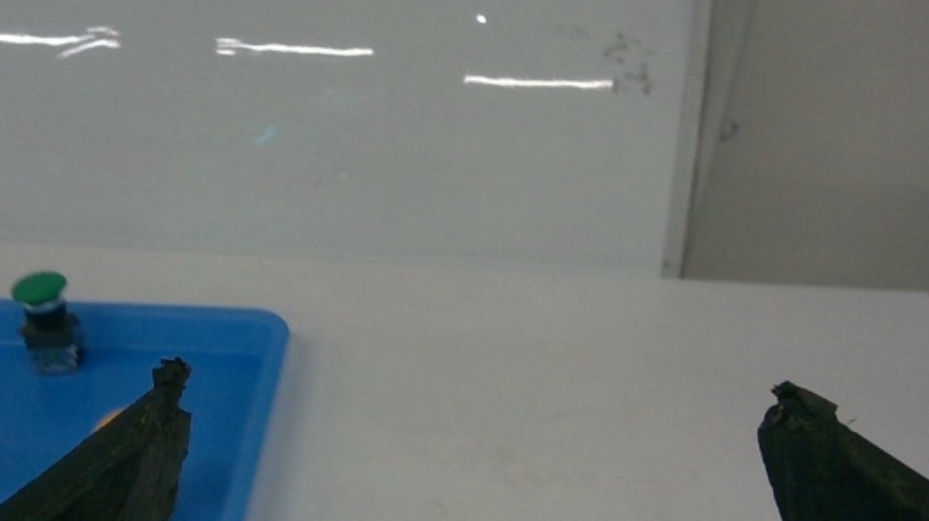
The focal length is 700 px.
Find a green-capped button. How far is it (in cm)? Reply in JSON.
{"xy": [39, 287], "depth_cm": 51.0}
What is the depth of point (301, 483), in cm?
46.2
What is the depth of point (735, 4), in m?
0.626
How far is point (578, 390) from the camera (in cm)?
55.1
